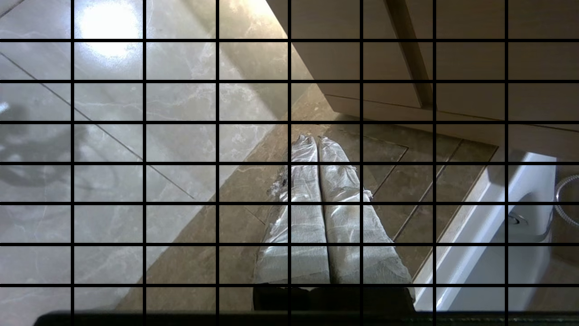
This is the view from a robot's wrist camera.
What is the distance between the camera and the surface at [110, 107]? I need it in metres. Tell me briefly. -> Depth: 0.656m.
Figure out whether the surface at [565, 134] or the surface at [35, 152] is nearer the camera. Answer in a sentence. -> The surface at [565, 134] is nearer the lens.
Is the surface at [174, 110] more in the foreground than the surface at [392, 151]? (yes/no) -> no
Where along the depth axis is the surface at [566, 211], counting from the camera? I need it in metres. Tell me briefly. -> Roughly 0.856m from the viewpoint.
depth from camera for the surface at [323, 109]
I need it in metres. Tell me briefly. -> 0.825m or so.
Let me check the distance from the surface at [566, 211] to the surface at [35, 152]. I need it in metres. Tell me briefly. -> Looks like 1.383m.
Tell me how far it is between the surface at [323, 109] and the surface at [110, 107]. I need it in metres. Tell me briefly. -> About 0.529m, straight-line.
